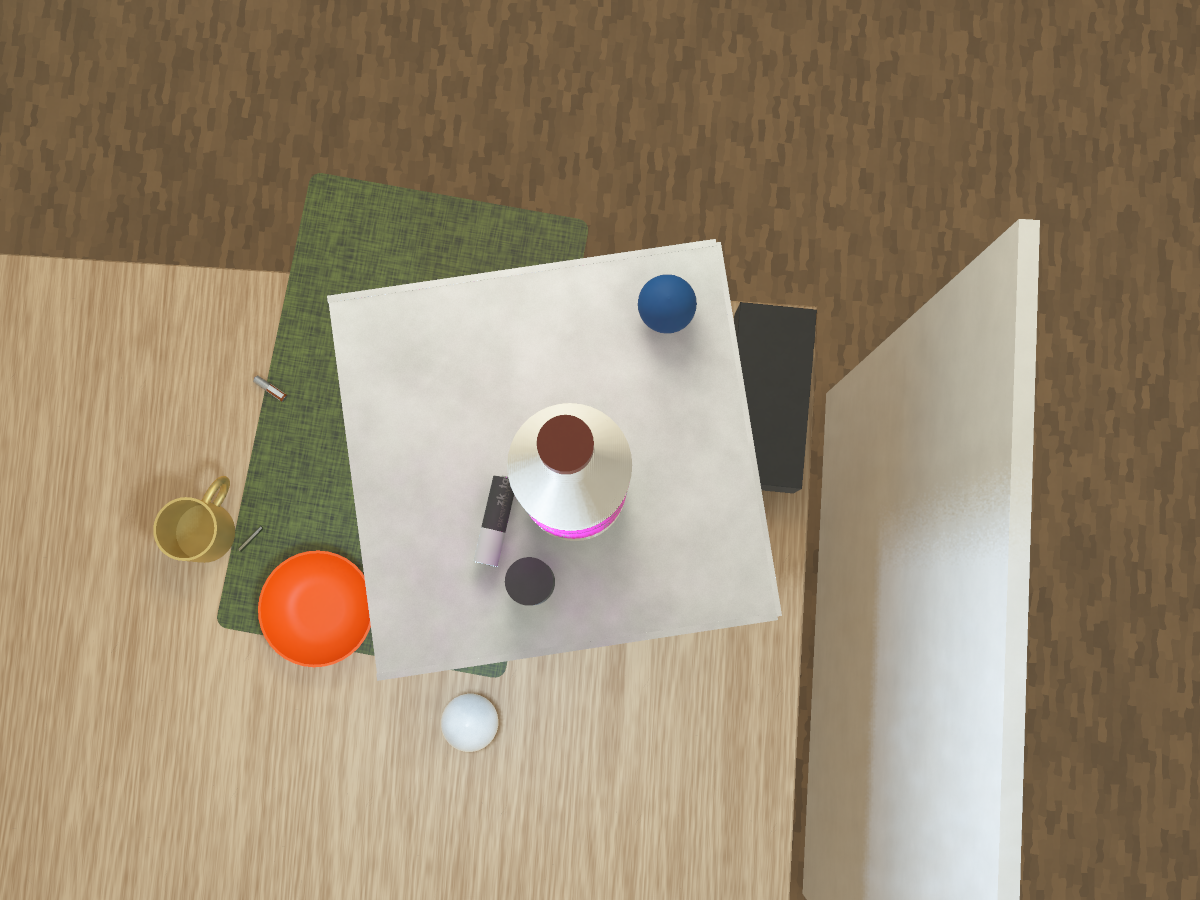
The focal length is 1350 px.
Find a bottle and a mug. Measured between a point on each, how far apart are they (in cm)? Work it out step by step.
Bottle: pixel (570, 470), depth ≈ 70.1 cm
Mug: pixel (196, 526), depth ≈ 162.2 cm
Difference across the image ≈ 47.8 cm
Depth difference = 162.2 − 70.1 = 92.1 cm
Straight-line distance = √(difference across the image² + depth difference²) = √(47.8² + 92.1²) = 103.8 cm
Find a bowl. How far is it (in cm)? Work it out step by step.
Position in the image: (314, 609)
Opposite edges: (305, 552), (320, 666)
Size in pixels = √((320 − 305)² + (666 − 552)²) = 115 px
Actual size ≈ 13.5 cm
Depth = focal length × actual size / size in pixels = 1350 × 13.5 / 115 = 158.5 cm
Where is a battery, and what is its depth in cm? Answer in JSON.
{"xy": [270, 388], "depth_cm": 163.4}
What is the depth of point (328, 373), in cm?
164.7
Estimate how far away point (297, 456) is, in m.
1.635
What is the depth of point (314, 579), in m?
1.615
